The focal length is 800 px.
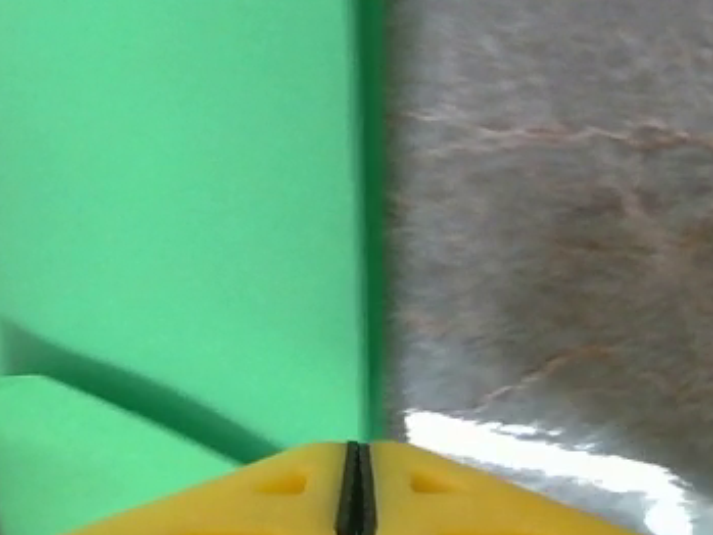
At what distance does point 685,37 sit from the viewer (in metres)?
0.085

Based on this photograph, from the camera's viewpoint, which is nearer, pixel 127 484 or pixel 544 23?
pixel 544 23

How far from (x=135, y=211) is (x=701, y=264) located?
0.091 meters

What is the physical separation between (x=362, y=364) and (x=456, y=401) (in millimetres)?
15

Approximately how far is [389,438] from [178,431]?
0.041 metres

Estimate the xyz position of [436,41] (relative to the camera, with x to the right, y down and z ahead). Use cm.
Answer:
(1.0, -2.9, 10.1)

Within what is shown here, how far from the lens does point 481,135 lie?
101 millimetres

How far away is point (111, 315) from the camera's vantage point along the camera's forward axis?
0.147 meters

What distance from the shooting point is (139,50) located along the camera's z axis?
12.7 cm

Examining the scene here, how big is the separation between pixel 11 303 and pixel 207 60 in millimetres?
76

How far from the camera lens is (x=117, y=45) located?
0.129m

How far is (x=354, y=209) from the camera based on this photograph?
11.4cm

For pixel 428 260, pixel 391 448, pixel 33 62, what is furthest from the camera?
pixel 33 62

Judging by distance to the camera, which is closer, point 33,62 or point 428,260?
point 428,260

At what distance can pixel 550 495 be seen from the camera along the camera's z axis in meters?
0.111

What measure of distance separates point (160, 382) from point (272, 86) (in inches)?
2.30

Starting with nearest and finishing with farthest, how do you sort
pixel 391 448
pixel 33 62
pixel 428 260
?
pixel 391 448 < pixel 428 260 < pixel 33 62

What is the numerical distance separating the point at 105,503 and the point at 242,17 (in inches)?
3.86

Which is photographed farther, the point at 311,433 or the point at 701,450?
the point at 311,433

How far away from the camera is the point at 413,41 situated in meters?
0.103

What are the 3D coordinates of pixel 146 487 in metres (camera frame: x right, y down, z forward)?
(-0.038, 0.039, 0.150)

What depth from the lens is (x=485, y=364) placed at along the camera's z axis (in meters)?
0.110

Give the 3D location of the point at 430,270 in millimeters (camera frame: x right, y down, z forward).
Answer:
(10, 0, 111)
